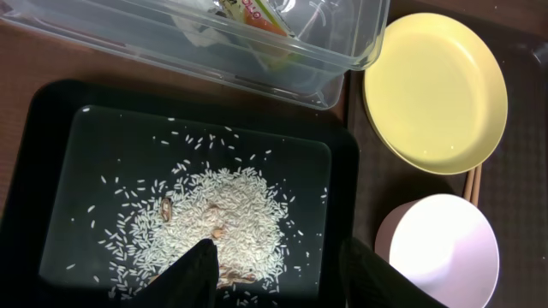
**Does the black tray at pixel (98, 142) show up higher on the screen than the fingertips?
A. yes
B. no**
A. yes

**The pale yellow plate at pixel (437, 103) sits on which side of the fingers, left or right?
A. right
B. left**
A. right

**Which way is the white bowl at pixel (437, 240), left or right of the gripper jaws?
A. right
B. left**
A. right

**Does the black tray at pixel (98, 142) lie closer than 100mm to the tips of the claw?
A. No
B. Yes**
A. No

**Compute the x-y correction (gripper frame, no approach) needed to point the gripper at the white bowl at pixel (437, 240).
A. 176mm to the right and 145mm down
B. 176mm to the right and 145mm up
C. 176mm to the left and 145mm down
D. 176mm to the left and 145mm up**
A. 176mm to the right and 145mm down

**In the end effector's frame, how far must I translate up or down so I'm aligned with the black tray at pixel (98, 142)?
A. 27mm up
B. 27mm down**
B. 27mm down

